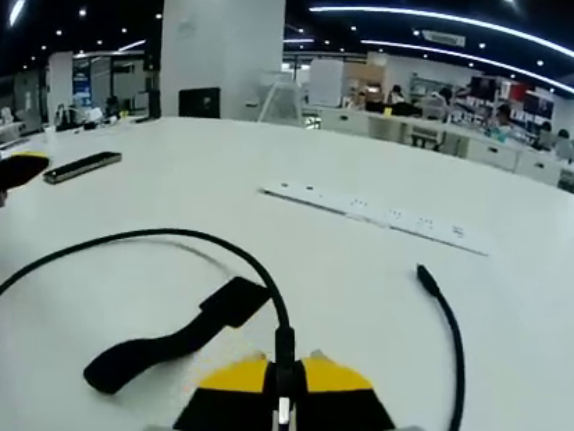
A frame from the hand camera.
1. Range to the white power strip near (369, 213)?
about 33.1 centimetres
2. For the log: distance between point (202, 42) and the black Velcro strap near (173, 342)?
about 298.4 centimetres
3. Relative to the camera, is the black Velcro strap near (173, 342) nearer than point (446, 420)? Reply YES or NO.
NO
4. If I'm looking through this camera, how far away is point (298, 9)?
about 414.8 centimetres
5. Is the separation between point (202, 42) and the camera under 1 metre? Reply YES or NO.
NO
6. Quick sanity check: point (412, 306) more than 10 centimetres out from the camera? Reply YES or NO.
YES
